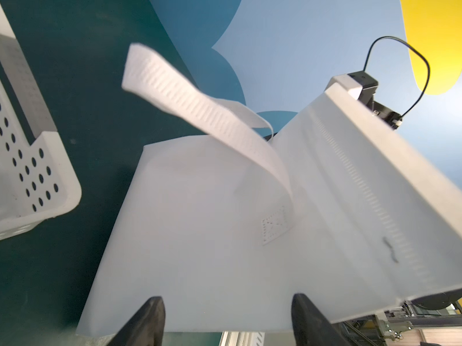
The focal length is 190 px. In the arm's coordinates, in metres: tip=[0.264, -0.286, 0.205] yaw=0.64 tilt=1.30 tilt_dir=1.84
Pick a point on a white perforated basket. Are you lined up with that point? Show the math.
White perforated basket: pixel (16, 179)
Where the gripper would land if lowered vertically: (86, 316)
Offset right in the picture ≈ -0.094 m
Offset up in the picture ≈ 0.088 m
Picture right, in the arm's axes = (cos(yaw), sin(yaw)) = (cos(0.64), sin(0.64)) = (0.802, 0.597)
Picture up, in the arm's axes = (-sin(yaw), cos(yaw)) = (-0.597, 0.802)
Move = offset right × picture right + offset up × picture up = -0.094 × (0.802, 0.597) + 0.088 × (-0.597, 0.802) = (-0.128, 0.014) m
Goal = tip + move = (0.264, -0.286) + (-0.128, 0.014) = (0.136, -0.272) m
Distance to move = √((-0.128)² + 0.014²) = 0.129 m
Lined up (within 0.02 m)? 0.129 ≥ 0.02, so no
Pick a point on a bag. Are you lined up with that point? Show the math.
Bag: pixel (324, 213)
Where the gripper would land if lowered vertically: (86, 316)
Offset right in the picture ≈ 0.037 m
Offset up in the picture ≈ 0.043 m
Picture right, in the arm's axes = (cos(yaw), sin(yaw)) = (cos(0.64), sin(0.64)) = (0.802, 0.597)
Picture up, in the arm's axes = (-sin(yaw), cos(yaw)) = (-0.597, 0.802)
Move = offset right × picture right + offset up × picture up = 0.037 × (0.802, 0.597) + 0.043 × (-0.597, 0.802) = (0.004, 0.057) m
Goal = tip + move = (0.264, -0.286) + (0.004, 0.057) = (0.268, -0.229) m
Distance to move = √(0.004² + 0.057²) = 0.057 m
Lined up (within 0.02 m)? 0.057 ≥ 0.02, so no
